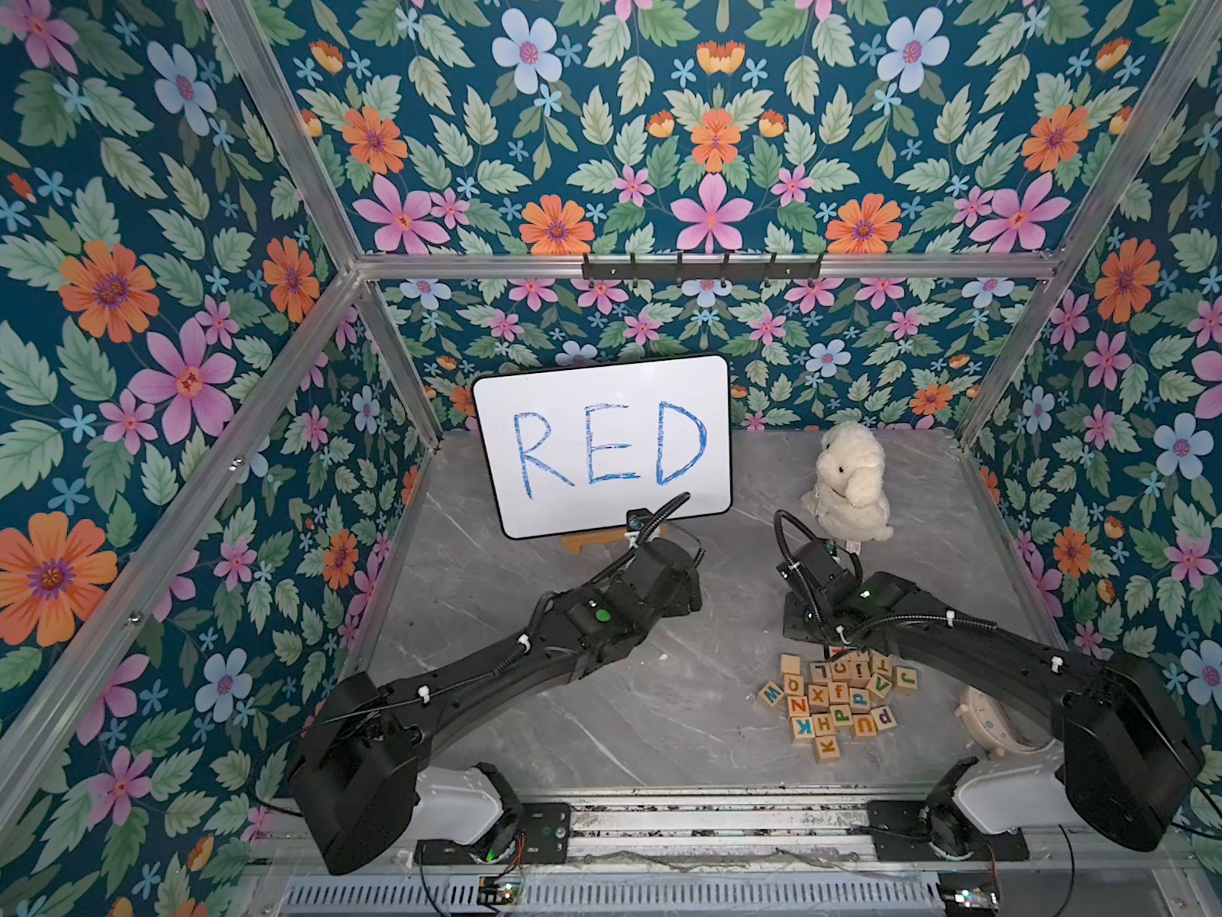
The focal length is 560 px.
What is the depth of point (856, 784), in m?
0.814
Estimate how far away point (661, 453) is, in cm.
96.8
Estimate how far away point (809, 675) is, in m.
0.874
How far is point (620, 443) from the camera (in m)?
0.944
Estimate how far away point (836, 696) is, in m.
0.845
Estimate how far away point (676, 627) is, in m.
0.949
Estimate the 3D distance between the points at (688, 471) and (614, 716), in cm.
41.8
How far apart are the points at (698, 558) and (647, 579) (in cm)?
11.6
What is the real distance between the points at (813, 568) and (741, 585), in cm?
34.8
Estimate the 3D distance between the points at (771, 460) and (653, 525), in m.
0.625
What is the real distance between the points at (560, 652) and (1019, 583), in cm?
90.3
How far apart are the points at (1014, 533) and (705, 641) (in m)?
0.678
